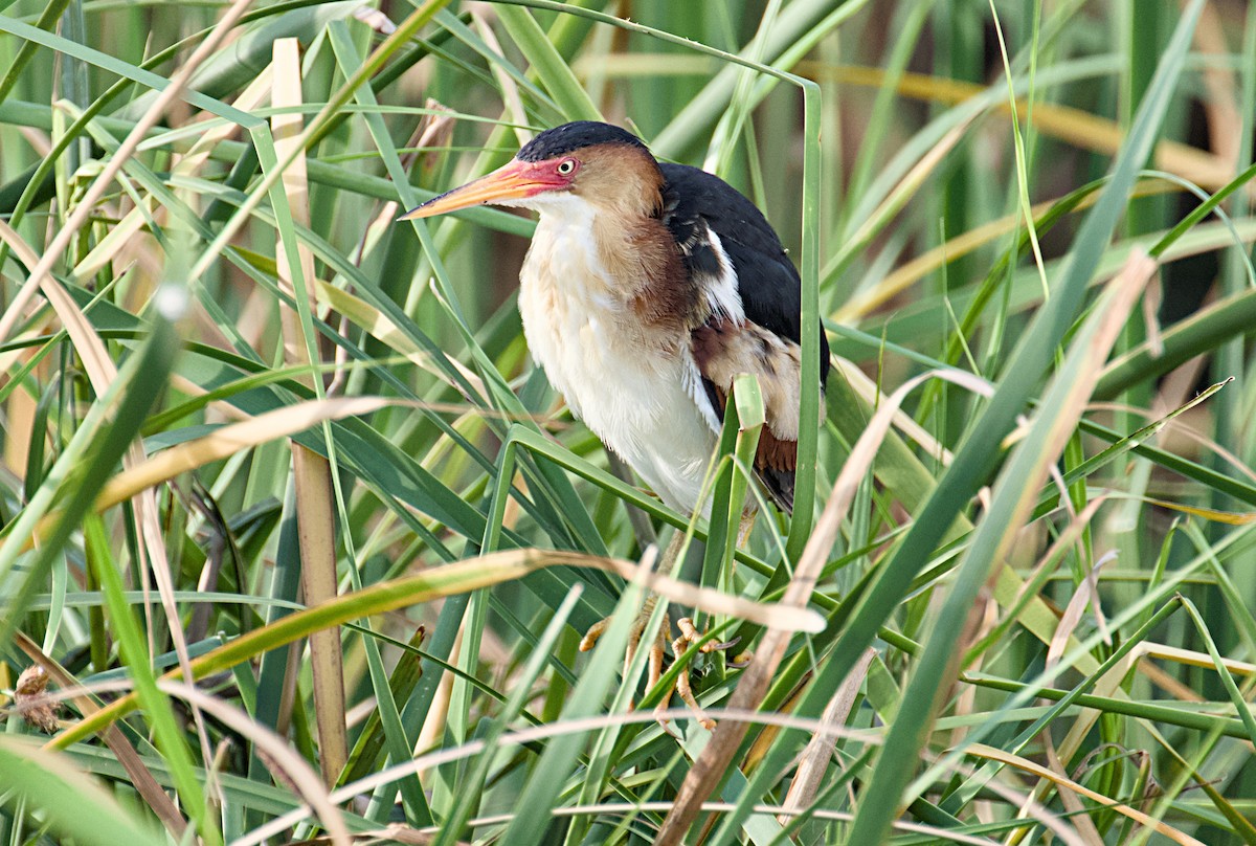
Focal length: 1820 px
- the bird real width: 0.08 meters
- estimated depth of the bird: 0.52 meters
